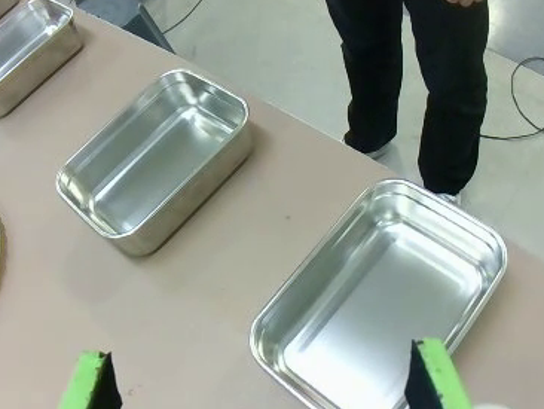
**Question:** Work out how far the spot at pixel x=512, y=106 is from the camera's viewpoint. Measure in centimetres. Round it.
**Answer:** 156 centimeters.

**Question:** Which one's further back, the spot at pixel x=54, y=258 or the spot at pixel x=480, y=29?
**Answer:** The spot at pixel x=480, y=29.

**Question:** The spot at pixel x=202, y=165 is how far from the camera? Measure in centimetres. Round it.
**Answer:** 47 centimeters.

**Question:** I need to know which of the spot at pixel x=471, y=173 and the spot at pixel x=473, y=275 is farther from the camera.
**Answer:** The spot at pixel x=471, y=173.

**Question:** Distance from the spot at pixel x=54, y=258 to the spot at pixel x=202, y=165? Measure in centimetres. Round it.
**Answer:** 19 centimeters.

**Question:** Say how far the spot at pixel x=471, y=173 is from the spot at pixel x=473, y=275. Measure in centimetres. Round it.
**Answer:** 103 centimeters.

